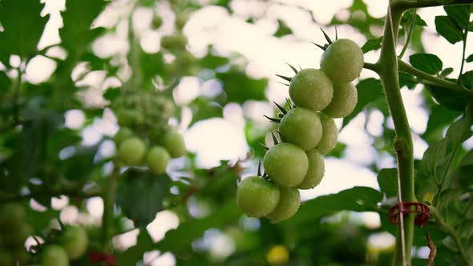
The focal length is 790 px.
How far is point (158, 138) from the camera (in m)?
0.822
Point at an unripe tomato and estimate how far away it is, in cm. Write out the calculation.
Location: (286, 164)
Opposite edges: (270, 148), (301, 181)
Size in the image = √((301 − 270)² + (181 − 148)²) = 45 px
Actual size ≈ 2.8 cm
Distance = focal length × actual size / size in the image = 790 × 2.8 / 45 = 49.2 cm
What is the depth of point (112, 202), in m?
0.789
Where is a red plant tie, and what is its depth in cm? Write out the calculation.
Location: (410, 209)
Opposite edges: (390, 211), (430, 213)
Size in the image = √((430 − 390)² + (213 − 211)²) = 40 px
Actual size ≈ 2.4 cm
Distance = focal length × actual size / size in the image = 790 × 2.4 / 40 = 47.4 cm
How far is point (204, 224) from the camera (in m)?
0.798
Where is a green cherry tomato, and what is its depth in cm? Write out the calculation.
Location: (256, 196)
Opposite edges: (236, 194), (278, 199)
Size in the image = √((278 − 236)² + (199 − 194)²) = 42 px
Actual size ≈ 2.7 cm
Distance = focal length × actual size / size in the image = 790 × 2.7 / 42 = 50.8 cm
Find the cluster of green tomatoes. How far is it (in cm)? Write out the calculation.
Location: (304, 133)
Opposite edges: (260, 216), (352, 42)
Size in the image = √((352 − 260)² + (216 − 42)²) = 197 px
Actual size ≈ 12.5 cm
Distance = focal length × actual size / size in the image = 790 × 12.5 / 197 = 50.1 cm
